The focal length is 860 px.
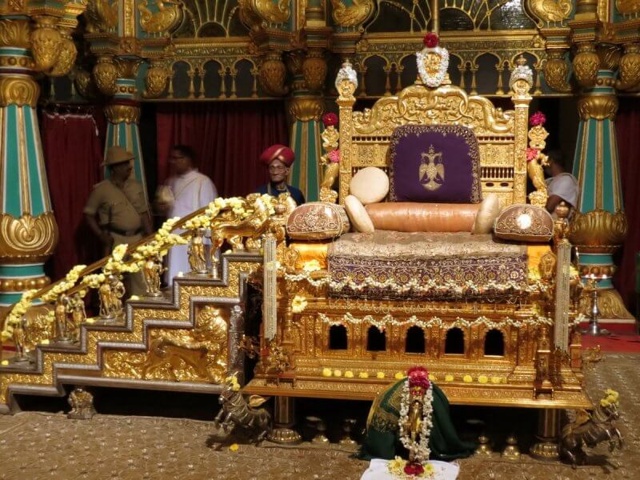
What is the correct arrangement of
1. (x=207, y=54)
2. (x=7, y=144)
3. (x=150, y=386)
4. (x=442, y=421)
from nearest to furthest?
(x=442, y=421) < (x=150, y=386) < (x=7, y=144) < (x=207, y=54)

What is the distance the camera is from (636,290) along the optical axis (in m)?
8.29

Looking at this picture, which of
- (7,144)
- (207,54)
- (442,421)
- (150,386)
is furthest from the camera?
(207,54)

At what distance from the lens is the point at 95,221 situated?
7625 mm

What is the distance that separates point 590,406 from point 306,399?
190 cm

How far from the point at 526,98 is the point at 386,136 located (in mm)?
1051

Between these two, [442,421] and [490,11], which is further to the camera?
[490,11]

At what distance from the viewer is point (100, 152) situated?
927 centimetres

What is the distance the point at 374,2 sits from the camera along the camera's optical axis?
8.58m

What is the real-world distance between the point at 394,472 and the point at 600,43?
5377 mm

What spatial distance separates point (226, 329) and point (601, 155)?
15.3 feet

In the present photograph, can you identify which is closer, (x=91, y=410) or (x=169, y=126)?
(x=91, y=410)

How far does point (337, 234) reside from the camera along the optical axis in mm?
5316

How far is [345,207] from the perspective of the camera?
581 cm

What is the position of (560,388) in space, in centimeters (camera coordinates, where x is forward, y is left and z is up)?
(477, -133, -82)

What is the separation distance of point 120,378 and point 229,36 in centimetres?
457

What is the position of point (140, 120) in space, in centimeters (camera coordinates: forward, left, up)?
(953, 199, 133)

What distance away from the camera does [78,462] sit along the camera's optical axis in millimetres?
4727

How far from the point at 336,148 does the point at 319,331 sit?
1.85 meters

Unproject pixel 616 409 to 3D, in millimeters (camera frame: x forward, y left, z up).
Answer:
(4492, -1551, -885)

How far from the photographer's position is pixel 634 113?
27.9ft

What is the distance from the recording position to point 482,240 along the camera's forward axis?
17.6 ft
